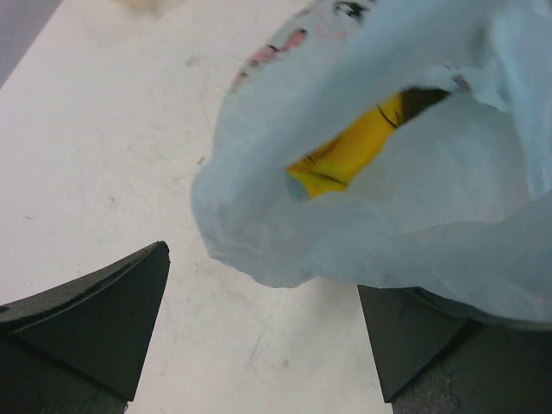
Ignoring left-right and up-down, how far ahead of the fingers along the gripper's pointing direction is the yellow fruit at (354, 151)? 11.5 cm
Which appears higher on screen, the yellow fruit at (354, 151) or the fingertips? the yellow fruit at (354, 151)
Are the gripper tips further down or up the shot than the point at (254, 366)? up
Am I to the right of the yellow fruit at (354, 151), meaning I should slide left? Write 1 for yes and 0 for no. 0
